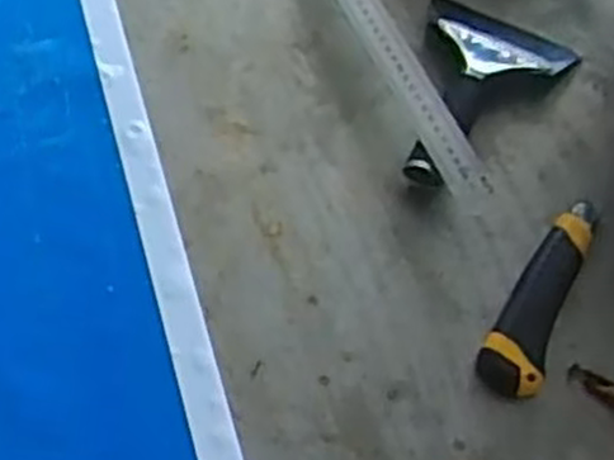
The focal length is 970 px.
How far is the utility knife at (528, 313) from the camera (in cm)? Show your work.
Opposite edges: (579, 203), (509, 400)
True size across the line of sight: about 14.0 cm
Size in pixels = sqrt((579 - 509)^2 + (400 - 203)^2) = 209 px
Distance = focal length * true size / size in pixels = 970 * 14.0 / 209 = 65.0 cm
